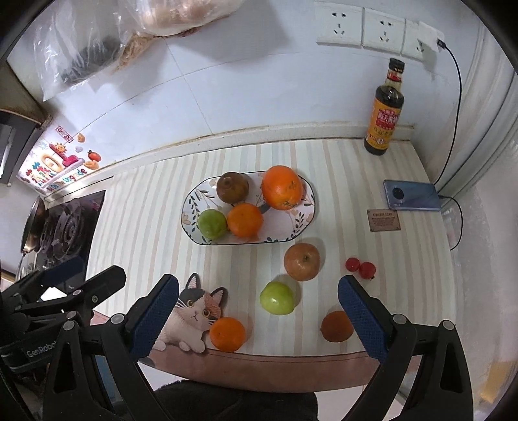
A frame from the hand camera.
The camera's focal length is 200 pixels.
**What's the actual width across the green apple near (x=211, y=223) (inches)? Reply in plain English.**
The width across the green apple near (x=211, y=223) works out to 2.1 inches.

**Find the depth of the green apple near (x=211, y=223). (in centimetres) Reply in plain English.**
The green apple near (x=211, y=223) is at a depth of 35.9 centimetres.

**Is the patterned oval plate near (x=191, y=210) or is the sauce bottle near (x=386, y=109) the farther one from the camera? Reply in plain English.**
Out of the patterned oval plate near (x=191, y=210) and the sauce bottle near (x=386, y=109), the one further from the camera is the patterned oval plate.

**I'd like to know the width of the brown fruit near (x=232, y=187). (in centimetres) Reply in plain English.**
Edge to edge, the brown fruit near (x=232, y=187) spans 6.5 centimetres.

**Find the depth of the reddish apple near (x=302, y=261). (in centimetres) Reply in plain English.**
The distance between the lens and the reddish apple near (x=302, y=261) is 29.7 centimetres.

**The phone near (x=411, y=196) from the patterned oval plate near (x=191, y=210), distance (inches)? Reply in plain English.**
The 3D distance between the phone near (x=411, y=196) and the patterned oval plate near (x=191, y=210) comes to 19.6 inches.

